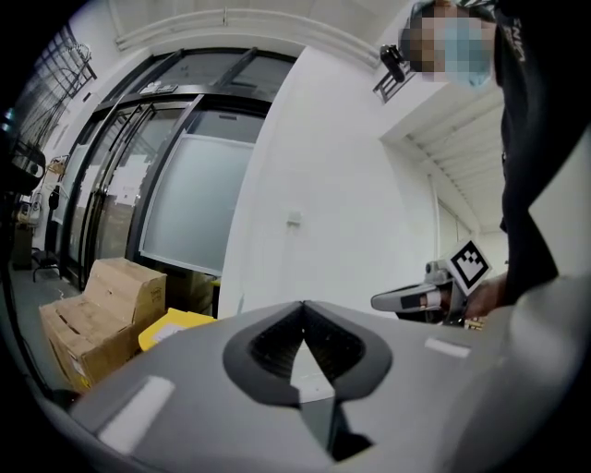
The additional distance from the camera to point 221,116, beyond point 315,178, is 18 cm.
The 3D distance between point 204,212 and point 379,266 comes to 150 cm.
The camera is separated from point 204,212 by 101 cm.
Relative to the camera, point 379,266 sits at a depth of 105 cm.
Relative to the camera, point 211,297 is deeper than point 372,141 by 46 cm.
